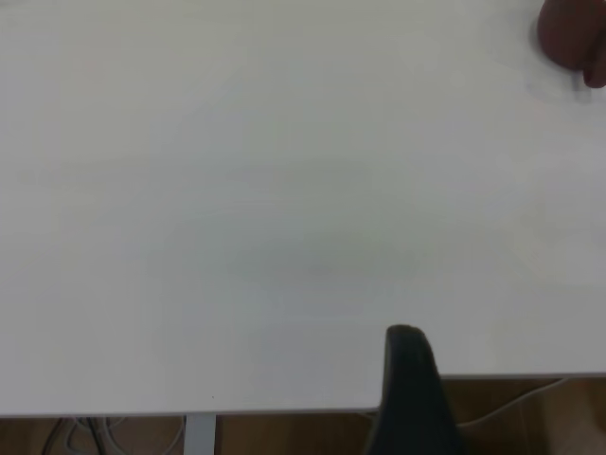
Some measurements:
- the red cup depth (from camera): 52 cm.
